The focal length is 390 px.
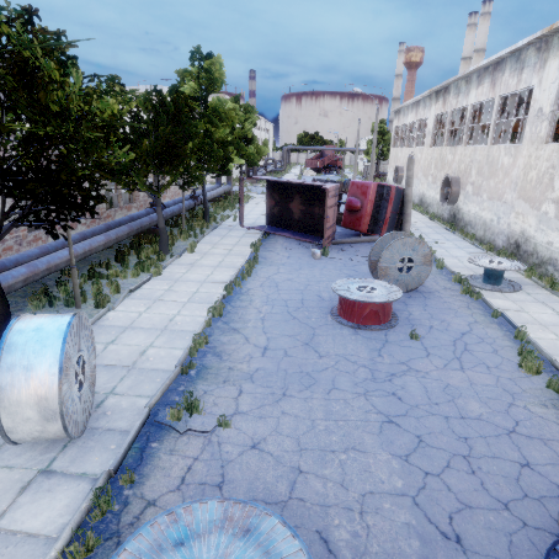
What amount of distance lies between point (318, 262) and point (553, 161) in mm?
10592

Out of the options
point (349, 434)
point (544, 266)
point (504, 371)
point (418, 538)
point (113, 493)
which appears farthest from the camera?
point (544, 266)

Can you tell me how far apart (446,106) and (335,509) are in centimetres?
3208

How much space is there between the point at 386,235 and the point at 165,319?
26.8ft

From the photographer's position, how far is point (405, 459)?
650 cm

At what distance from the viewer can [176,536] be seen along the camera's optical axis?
13.7 feet

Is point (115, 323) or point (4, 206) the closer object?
point (4, 206)

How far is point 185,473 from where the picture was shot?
6.10m

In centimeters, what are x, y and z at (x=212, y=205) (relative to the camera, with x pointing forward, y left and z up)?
(3198, 543, 606)

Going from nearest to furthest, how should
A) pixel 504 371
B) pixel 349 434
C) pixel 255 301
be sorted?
1. pixel 349 434
2. pixel 504 371
3. pixel 255 301

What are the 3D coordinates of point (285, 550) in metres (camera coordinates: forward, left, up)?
(4.05, -0.06, -2.77)

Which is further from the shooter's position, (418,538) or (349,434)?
(349,434)

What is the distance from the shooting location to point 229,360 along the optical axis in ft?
30.7

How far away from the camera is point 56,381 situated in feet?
18.9

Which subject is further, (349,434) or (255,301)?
(255,301)

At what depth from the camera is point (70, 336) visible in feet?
20.5

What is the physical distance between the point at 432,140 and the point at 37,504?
118 feet

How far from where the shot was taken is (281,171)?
2992 inches

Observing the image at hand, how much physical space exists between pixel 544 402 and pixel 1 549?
9.51 m

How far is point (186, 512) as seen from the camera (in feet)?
14.6

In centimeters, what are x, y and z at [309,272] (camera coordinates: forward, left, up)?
(1617, -125, 28)

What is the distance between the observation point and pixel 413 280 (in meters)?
14.1

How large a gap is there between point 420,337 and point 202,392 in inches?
240
